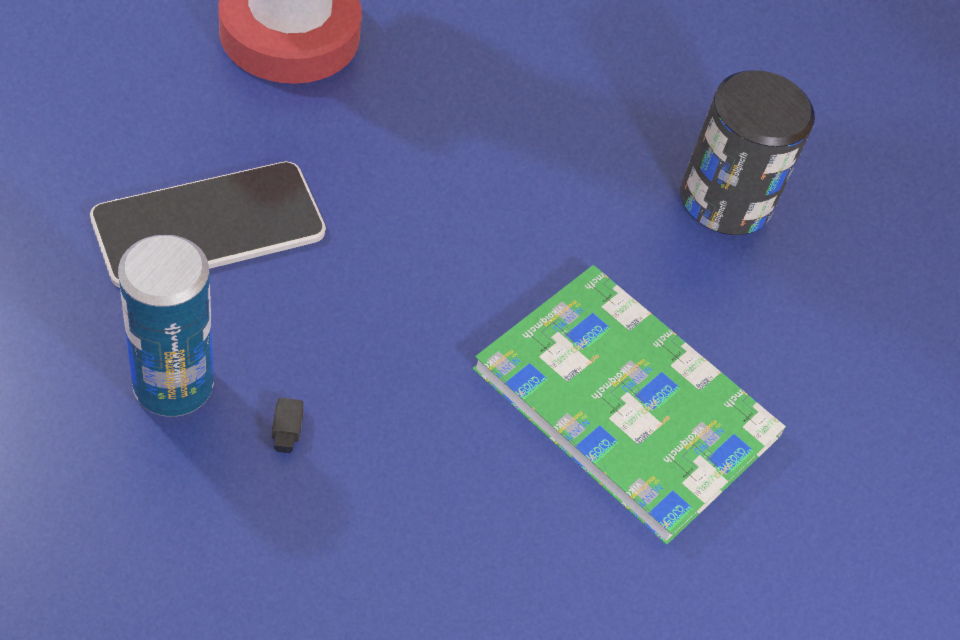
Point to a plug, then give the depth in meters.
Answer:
(287, 424), 0.941 meters

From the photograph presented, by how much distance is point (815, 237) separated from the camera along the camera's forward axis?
1112 millimetres

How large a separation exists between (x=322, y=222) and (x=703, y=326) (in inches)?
11.35

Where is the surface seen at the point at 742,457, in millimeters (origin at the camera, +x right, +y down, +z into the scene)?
(177, 93, 969)

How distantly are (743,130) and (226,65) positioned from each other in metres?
0.41

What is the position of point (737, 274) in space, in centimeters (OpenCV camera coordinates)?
(19.4, -3.4, 108.1)

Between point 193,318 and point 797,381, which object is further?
point 797,381

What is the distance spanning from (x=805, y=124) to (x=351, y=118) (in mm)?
347

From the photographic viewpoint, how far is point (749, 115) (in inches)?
40.30

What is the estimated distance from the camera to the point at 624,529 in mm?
944

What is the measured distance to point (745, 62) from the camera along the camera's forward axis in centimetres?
121.5

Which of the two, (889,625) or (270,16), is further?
(270,16)

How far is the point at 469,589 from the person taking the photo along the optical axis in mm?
905

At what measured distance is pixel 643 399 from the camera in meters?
0.99

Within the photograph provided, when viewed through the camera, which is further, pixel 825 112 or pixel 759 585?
pixel 825 112

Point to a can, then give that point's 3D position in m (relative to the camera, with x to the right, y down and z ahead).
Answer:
(168, 323), at (-0.186, 0.002, 0.857)

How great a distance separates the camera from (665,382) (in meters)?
1.00

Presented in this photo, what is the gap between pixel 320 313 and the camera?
1.01m

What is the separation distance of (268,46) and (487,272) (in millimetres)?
249
